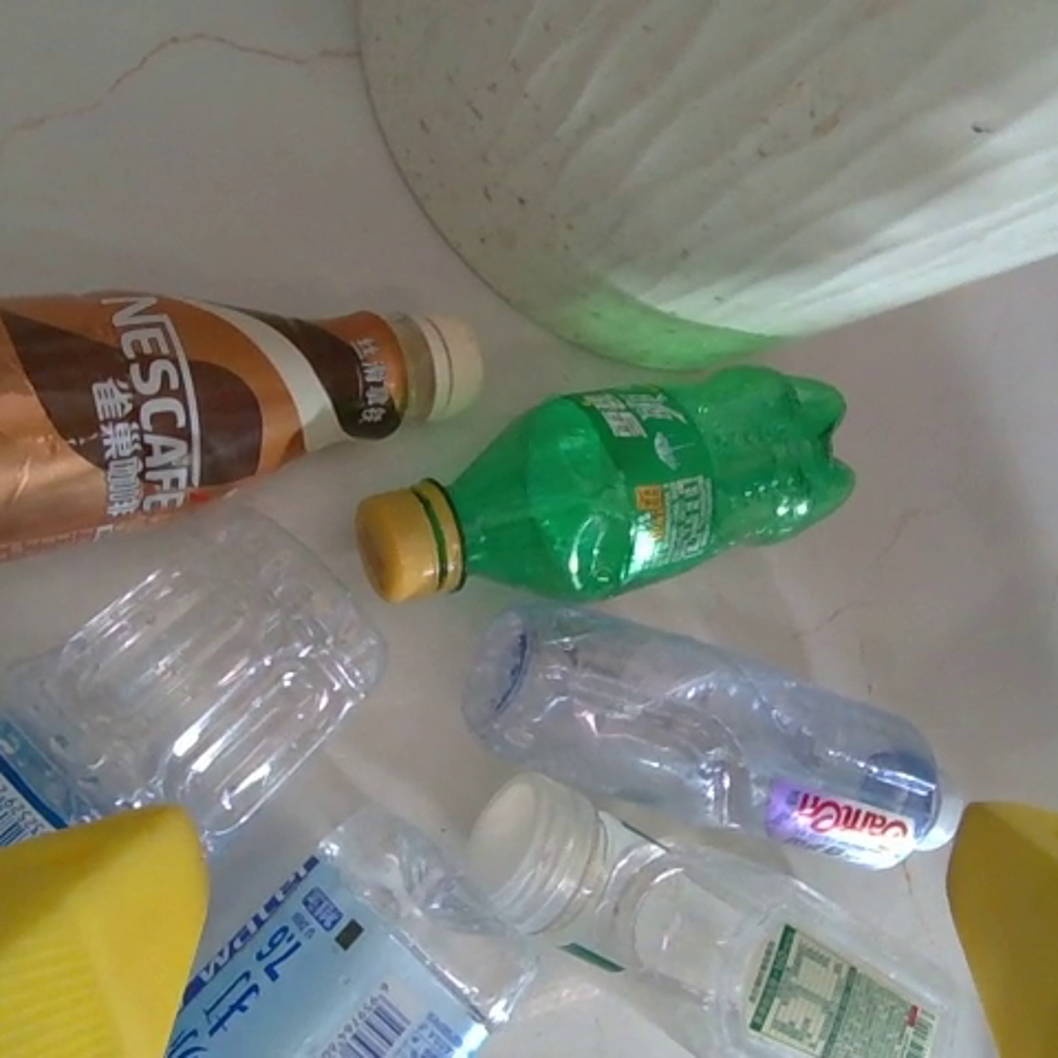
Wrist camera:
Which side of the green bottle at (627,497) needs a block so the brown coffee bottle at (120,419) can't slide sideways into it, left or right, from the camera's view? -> left
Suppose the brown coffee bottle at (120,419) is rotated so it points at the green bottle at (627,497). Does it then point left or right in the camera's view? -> right
